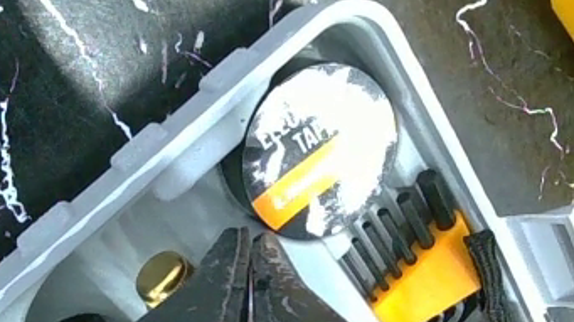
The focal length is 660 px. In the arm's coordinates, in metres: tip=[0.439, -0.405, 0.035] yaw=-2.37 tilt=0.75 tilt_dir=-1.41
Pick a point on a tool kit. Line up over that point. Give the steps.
Tool kit: pixel (315, 139)
Going straight down, the gripper lands at: (248, 246)
Offset right in the picture ≈ 0.017 m
Offset up in the picture ≈ 0.023 m
Picture right, in the arm's axes = (cos(yaw), sin(yaw)) = (cos(-2.37), sin(-2.37)) = (-0.717, -0.697)
Picture up, in the arm's axes = (-sin(yaw), cos(yaw)) = (0.697, -0.717)
Move = offset right × picture right + offset up × picture up = 0.017 × (-0.717, -0.697) + 0.023 × (0.697, -0.717) = (0.004, -0.028) m
Goal = tip + move = (0.439, -0.405) + (0.004, -0.028) = (0.443, -0.433) m
Distance to move = √(0.004² + (-0.028)²) = 0.028 m
Already lined up (within 0.02 m)? 0.028 ≥ 0.02, so no
